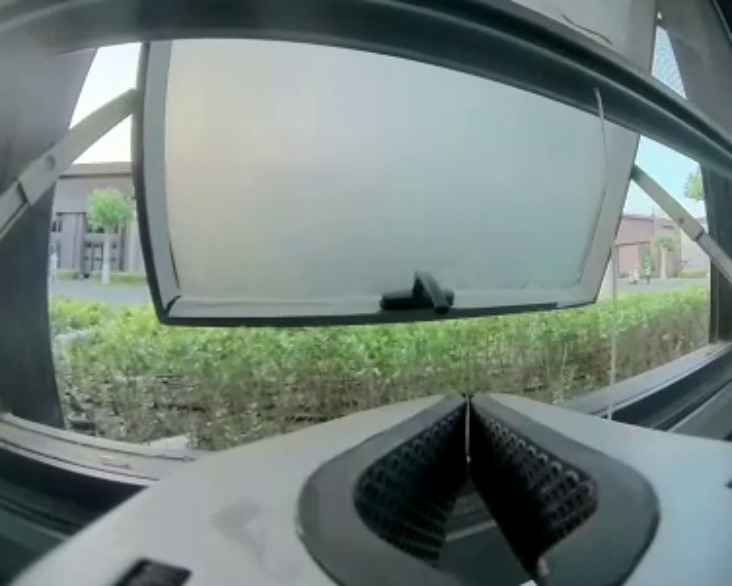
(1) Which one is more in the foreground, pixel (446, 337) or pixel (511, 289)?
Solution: pixel (511, 289)
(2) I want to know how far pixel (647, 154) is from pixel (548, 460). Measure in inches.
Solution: 24.2
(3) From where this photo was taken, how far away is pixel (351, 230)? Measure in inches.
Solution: 16.7
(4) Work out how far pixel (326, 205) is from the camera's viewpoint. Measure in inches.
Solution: 16.1
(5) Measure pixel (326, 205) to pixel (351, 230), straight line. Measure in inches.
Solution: 2.0
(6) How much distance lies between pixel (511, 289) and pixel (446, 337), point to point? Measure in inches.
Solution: 31.2
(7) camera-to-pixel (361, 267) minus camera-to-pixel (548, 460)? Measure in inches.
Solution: 15.2
